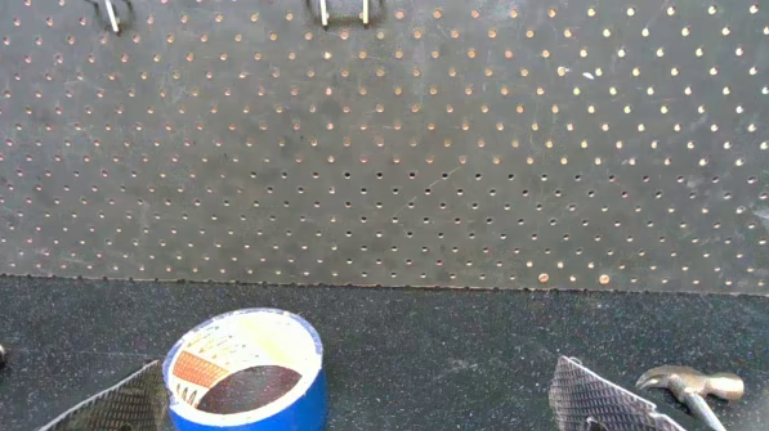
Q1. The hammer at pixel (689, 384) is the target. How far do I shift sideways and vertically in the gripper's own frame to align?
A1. 8.2 inches to the right; 5.3 inches down

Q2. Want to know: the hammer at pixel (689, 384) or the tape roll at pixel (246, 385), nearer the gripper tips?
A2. The tape roll

